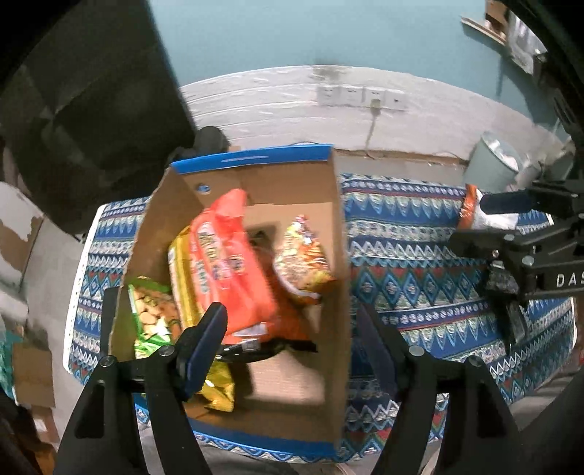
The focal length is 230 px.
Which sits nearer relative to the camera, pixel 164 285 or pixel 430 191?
pixel 164 285

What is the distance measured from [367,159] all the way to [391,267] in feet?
2.496

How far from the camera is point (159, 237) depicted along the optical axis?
255 mm

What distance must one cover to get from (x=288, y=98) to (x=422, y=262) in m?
0.720

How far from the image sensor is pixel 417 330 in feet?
0.781

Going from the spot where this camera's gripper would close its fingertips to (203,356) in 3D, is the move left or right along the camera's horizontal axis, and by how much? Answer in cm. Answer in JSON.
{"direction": "left", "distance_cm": 3.6}

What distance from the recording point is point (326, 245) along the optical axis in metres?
0.306

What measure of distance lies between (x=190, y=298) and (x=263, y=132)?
803 mm

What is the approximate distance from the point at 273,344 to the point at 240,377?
85mm

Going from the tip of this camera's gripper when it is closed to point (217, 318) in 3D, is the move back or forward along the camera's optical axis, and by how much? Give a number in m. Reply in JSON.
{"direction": "back", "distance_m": 0.031}

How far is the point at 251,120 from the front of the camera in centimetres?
77.4

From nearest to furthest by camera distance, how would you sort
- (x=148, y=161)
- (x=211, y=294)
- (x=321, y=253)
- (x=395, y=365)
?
(x=395, y=365), (x=211, y=294), (x=321, y=253), (x=148, y=161)

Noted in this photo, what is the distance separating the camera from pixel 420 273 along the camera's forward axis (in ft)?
0.904

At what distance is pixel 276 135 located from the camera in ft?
2.760

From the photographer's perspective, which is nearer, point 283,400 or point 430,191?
point 283,400

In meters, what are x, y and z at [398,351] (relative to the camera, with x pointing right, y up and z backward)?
(0.041, -0.040, -0.072)

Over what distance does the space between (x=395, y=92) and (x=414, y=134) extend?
0.735 feet

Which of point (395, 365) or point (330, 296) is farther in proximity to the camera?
point (330, 296)

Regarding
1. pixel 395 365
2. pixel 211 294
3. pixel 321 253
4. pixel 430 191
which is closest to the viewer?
pixel 395 365

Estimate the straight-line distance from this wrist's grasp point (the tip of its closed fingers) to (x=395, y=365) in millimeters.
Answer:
76

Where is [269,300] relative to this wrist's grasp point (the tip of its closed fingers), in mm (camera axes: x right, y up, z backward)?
(-17, -9, -49)

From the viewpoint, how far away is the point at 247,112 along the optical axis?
0.740 meters

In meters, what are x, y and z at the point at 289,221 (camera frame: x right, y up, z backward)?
(-0.002, 0.037, -0.332)

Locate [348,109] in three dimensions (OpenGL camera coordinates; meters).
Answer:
(0.217, 0.514, -0.710)

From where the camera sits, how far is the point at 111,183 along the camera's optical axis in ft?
1.396

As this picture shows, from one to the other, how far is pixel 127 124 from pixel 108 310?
0.481 meters

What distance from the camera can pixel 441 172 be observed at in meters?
0.836
